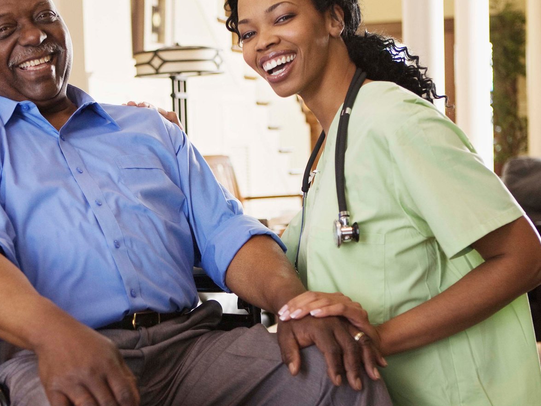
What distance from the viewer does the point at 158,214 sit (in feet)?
5.31

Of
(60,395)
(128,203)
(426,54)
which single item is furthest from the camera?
(426,54)

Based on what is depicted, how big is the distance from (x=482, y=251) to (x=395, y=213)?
14 cm

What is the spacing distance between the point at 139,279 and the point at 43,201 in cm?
22

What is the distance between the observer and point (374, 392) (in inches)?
51.0

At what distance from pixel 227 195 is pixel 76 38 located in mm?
3706

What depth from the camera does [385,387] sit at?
4.30 ft

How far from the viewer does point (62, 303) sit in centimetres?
148

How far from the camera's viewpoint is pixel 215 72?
495cm

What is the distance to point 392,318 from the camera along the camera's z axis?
1379mm

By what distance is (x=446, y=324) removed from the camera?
1.36m

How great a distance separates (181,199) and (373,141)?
0.46 m

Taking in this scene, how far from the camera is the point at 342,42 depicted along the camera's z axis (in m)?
1.62

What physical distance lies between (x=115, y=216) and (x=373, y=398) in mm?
555

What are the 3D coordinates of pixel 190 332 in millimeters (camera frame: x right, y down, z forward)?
(-136, 221, 1530)

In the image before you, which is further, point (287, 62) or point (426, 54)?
point (426, 54)

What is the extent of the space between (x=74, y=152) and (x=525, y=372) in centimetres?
86

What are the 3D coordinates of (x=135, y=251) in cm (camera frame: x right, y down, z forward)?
(-23, 8, 154)

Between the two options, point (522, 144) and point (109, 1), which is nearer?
point (109, 1)

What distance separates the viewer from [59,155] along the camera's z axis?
1616 mm

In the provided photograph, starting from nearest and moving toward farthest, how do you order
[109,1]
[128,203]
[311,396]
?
[311,396]
[128,203]
[109,1]

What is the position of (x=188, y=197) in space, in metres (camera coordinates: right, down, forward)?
(-0.16, -0.01, 1.74)

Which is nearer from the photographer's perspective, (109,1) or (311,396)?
(311,396)
